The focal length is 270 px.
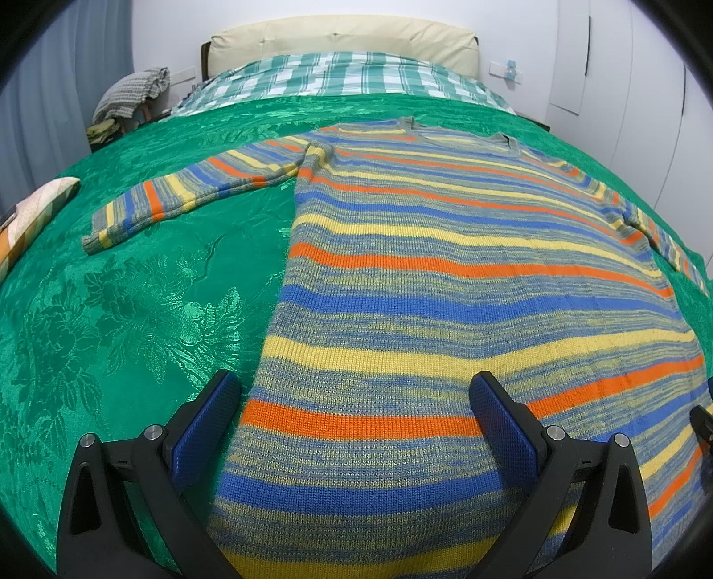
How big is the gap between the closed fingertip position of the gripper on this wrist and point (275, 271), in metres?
0.064

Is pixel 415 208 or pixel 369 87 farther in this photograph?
pixel 369 87

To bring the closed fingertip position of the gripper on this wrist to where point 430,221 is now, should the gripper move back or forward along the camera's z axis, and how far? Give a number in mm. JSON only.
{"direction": "forward", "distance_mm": 30}

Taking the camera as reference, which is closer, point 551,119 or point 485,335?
point 485,335

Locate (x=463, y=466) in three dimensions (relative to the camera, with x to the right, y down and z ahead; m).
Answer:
(0.036, 0.054, 0.070)

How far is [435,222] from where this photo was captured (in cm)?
16.0

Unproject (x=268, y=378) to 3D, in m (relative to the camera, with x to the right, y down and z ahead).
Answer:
(-0.029, 0.029, 0.091)

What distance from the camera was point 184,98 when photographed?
1373mm

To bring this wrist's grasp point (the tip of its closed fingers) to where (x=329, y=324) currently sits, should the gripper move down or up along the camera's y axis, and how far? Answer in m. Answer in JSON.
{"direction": "up", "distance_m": 0.023}

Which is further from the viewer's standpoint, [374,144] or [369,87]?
[369,87]

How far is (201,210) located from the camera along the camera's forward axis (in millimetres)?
183

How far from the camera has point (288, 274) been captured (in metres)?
0.124

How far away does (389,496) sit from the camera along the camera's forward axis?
6.2 cm

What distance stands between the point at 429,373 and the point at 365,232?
3.34 inches

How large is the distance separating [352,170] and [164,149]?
1.229ft

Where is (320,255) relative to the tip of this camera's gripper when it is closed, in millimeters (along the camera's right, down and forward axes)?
(-15, -54, 4)

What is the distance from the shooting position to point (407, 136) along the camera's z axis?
0.282 meters

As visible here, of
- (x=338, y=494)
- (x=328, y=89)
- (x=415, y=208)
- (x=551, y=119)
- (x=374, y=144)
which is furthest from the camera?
(x=551, y=119)

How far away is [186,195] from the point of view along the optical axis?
0.189m

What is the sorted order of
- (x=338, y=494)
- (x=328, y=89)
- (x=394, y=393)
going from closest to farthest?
(x=338, y=494) → (x=394, y=393) → (x=328, y=89)

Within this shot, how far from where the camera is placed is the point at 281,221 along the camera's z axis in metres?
0.175

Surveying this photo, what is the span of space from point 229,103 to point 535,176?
4.022 feet

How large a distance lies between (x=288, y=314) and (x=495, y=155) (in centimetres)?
30.5

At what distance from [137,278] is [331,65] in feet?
4.637

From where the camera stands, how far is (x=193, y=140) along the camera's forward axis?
0.350 metres

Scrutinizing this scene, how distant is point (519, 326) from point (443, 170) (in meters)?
0.168

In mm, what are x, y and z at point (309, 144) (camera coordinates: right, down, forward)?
(-40, -141, 229)
